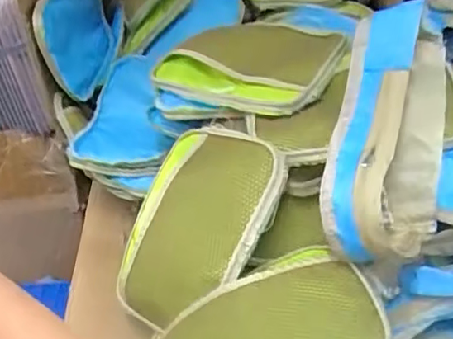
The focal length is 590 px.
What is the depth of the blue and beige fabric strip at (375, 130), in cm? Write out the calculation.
Edge pixels: (395, 5), (371, 260)
Actual span ≈ 21.7 cm
Span in the image = sqrt((395 - 371)^2 + (260 - 5)^2) = 256 px
Distance from the camera = focal length * actual span / span in the image = 590 * 21.7 / 256 = 50.0 cm
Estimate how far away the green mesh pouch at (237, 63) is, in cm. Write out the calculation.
Edge pixels: (166, 55), (330, 81)
Actual span ≈ 17.4 cm
Span in the image = sqrt((330 - 166)^2 + (81 - 55)^2) = 166 px
Distance from the camera = focal length * actual span / span in the image = 590 * 17.4 / 166 = 61.8 cm
